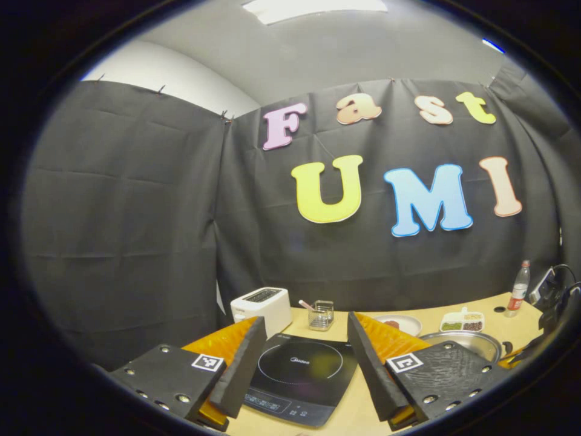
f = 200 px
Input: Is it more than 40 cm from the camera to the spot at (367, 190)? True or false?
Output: true
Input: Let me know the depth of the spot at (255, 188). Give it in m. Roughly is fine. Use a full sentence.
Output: From the viewpoint of this photo, the spot at (255, 188) is 1.05 m away.
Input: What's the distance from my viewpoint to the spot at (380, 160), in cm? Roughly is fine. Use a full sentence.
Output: The camera is separated from the spot at (380, 160) by 78 cm.
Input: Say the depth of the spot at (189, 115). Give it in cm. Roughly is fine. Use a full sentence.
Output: From the lens, the spot at (189, 115) is about 107 cm away.
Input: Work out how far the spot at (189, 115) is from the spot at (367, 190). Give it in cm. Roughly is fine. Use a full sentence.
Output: distance from the spot at (189, 115) to the spot at (367, 190) is roughly 130 cm
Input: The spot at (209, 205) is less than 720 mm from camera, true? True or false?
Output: false
